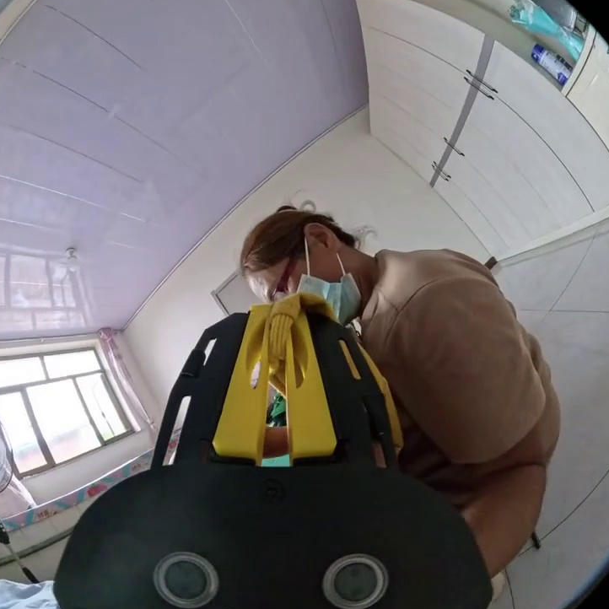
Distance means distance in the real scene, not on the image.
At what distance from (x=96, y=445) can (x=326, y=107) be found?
6.09 meters

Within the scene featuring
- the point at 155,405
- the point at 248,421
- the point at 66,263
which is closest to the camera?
the point at 248,421

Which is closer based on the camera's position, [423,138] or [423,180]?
[423,138]

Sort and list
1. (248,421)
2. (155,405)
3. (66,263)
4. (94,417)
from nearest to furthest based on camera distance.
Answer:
(248,421)
(66,263)
(94,417)
(155,405)

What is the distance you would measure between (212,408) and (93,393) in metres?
4.71

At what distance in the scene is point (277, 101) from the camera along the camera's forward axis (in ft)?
7.29

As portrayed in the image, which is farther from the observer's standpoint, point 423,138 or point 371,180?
point 371,180

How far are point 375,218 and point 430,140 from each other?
1204 mm

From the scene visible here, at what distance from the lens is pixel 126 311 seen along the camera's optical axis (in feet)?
11.78

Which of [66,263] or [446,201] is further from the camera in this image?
[446,201]

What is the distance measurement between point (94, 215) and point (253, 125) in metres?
2.14

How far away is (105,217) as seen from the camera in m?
2.00

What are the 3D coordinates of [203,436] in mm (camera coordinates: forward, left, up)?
(60, 29, -39)

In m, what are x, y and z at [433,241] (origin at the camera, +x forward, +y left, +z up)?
(2.753, -1.657, 0.794)

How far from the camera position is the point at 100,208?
6.185ft

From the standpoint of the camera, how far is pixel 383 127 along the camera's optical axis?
8.343ft

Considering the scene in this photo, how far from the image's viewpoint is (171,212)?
2.69 meters

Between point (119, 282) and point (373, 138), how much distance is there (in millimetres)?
4421

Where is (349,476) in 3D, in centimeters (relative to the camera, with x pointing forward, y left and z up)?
(5.0, -1.2, -4.2)

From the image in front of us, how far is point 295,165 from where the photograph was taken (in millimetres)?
3228

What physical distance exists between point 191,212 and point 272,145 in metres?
1.46

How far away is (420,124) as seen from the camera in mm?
1957

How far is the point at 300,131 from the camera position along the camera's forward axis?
286.2 centimetres
